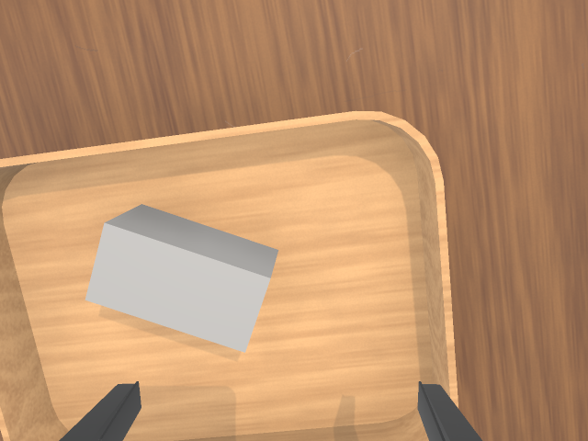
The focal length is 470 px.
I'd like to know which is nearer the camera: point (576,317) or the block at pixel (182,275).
block at pixel (182,275)
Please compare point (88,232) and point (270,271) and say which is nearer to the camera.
point (270,271)
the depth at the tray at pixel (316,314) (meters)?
0.215
